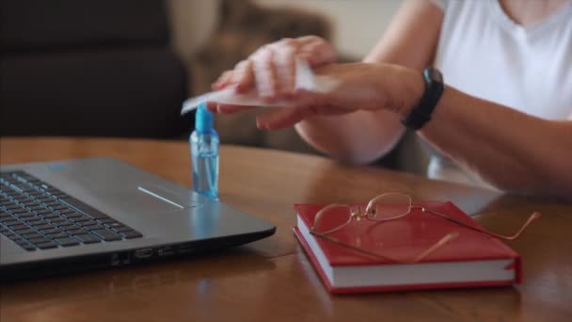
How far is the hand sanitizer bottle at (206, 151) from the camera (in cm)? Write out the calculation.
Edge pixels: (204, 103), (204, 195)
Actual size: about 10.0 cm
Size in pixels = 195 - 103 = 92 px
Focal length: about 1280 px
Distance = focal length * actual size / size in pixels = 1280 * 10.0 / 92 = 139.1 cm
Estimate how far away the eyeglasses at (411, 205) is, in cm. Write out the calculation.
Edge pixels: (317, 211), (516, 238)
Actual size: about 18.4 cm
Size in pixels = sqrt((516 - 317)^2 + (238 - 211)^2) = 201 px
Distance = focal length * actual size / size in pixels = 1280 * 18.4 / 201 = 117.2 cm
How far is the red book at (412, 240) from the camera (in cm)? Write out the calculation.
Edge pixels: (308, 257), (516, 253)
Actual size: about 17.7 cm
Size in pixels = sqrt((516 - 308)^2 + (257 - 253)^2) = 208 px
Distance = focal length * actual size / size in pixels = 1280 * 17.7 / 208 = 108.9 cm
